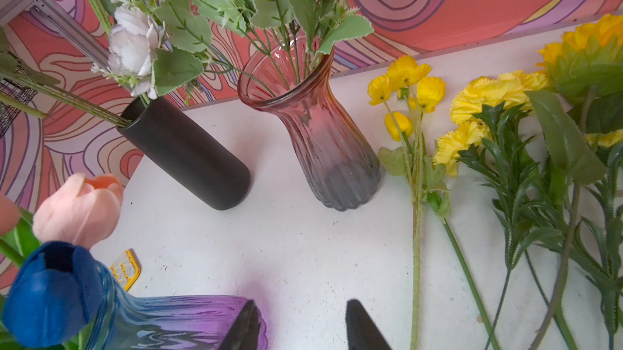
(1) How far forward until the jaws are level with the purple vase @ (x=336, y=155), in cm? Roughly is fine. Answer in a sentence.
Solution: The forward distance from the fingertips along the tool axis to the purple vase @ (x=336, y=155) is 21 cm.
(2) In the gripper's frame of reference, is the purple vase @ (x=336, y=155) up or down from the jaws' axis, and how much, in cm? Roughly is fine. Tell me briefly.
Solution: It's 3 cm down in the gripper's frame.
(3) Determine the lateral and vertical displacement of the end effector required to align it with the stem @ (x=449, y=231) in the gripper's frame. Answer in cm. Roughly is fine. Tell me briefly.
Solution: Go 17 cm right and 10 cm down.
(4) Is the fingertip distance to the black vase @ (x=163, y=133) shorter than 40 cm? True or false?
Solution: True.
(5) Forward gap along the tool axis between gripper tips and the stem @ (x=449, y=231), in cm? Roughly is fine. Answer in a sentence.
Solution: The forward offset of the stem @ (x=449, y=231) from the gripper's fingertips along the gripper's axis is 17 cm.
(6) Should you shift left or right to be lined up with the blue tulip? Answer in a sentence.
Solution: The side of the gripper that the blue tulip is on is the left.
